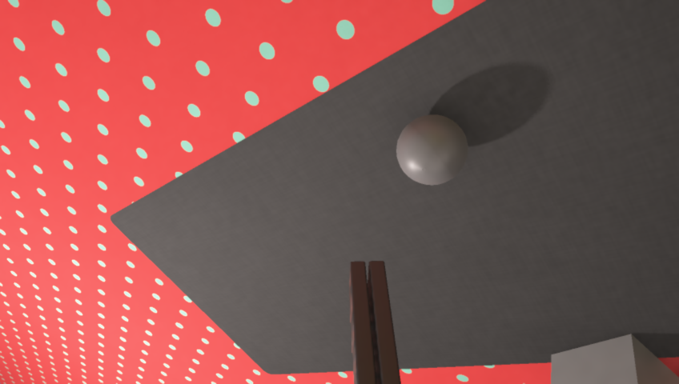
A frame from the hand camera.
In camera coordinates, the ball located at (431, 150) has a depth of 19.0cm.
When the spot at (110, 15) and the spot at (133, 346) are compared by distance to the camera, the closer is the spot at (110, 15).
The distance between the lens and the spot at (41, 81) is 30.5cm.
Of the spot at (512, 257) and the spot at (258, 329), the lower depth value goes to the spot at (512, 257).
Weighing the spot at (10, 377) against the spot at (567, 353) for camera distance, the nearer is the spot at (567, 353).
